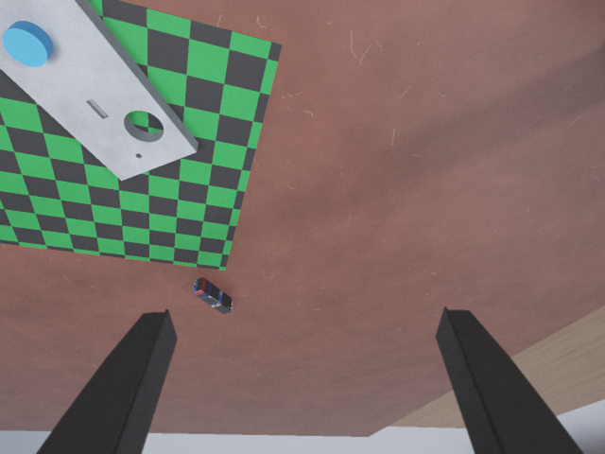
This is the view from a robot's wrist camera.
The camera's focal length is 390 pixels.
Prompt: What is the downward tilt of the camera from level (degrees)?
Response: 40°

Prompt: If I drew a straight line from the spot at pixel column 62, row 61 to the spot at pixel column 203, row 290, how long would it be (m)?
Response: 0.29 m

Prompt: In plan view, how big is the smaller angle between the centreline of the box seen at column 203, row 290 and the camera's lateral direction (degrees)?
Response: 63°

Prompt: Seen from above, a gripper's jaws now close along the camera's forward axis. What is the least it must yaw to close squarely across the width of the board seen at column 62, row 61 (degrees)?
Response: 68°

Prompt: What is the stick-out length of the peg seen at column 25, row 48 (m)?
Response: 0.01 m

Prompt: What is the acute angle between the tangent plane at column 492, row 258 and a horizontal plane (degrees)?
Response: 0°

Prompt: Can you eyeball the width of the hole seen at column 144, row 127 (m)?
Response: 0.03 m

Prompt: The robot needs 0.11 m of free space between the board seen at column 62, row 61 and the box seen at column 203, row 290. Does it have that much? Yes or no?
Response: yes

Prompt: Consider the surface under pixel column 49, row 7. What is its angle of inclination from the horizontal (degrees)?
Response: 0°

